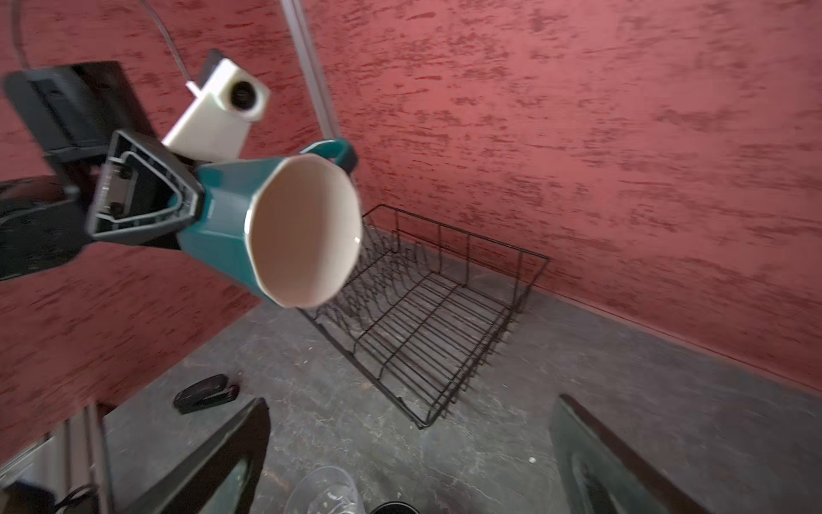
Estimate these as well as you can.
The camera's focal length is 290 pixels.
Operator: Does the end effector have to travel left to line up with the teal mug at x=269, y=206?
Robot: yes
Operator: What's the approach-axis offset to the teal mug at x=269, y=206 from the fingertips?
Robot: about 7.3 cm
